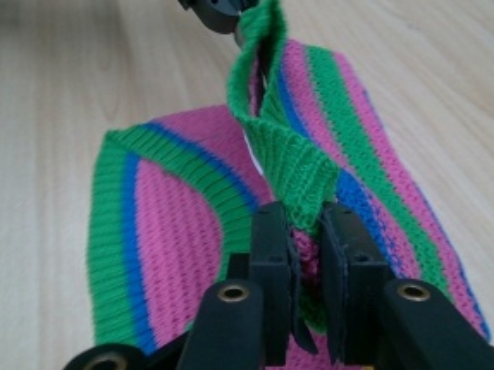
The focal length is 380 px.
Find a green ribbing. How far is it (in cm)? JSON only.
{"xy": [112, 322], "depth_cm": 16.2}
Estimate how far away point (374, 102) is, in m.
0.243
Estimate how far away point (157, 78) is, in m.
0.247
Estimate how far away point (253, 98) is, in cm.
16.6
